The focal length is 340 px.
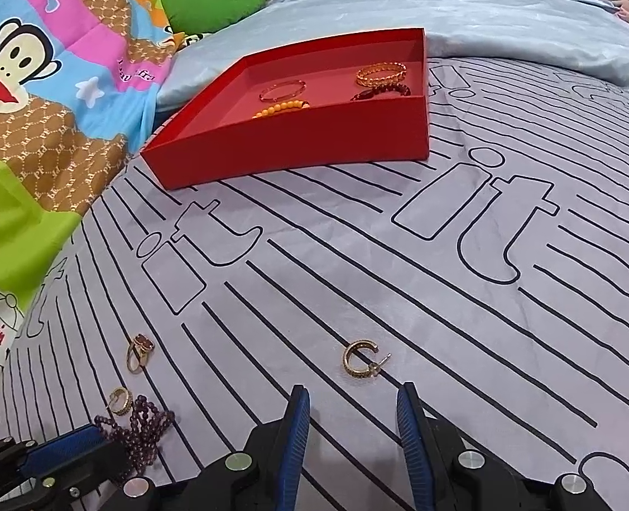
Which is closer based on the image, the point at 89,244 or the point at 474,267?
the point at 474,267

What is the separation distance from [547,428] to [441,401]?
0.05m

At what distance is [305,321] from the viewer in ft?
0.57

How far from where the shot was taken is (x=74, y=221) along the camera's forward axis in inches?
14.42

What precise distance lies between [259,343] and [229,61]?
17.84 inches

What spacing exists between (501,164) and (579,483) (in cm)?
21.0

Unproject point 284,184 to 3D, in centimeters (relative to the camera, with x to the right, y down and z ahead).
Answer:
(-2.2, -5.3, 25.4)

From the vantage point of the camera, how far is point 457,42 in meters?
0.35

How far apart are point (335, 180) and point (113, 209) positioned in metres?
0.25

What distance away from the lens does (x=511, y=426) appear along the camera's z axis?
110 millimetres

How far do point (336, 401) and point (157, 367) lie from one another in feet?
0.36

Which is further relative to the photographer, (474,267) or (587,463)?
(474,267)

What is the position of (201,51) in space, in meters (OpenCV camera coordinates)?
(-0.246, -0.438, 0.614)

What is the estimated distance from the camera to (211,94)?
1.206 feet

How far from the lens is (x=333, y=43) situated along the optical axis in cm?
38.4

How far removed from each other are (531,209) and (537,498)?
17.1 cm

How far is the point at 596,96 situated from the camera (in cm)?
25.7

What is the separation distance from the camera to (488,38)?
33.5cm

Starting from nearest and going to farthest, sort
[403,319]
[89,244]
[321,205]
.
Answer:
[403,319] < [321,205] < [89,244]

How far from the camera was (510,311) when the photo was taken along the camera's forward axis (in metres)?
0.14

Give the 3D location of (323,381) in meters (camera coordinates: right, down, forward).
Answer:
(0.003, 0.056, 0.149)

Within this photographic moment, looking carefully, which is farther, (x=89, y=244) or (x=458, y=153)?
(x=89, y=244)

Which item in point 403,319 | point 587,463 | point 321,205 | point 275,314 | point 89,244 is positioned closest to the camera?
point 587,463
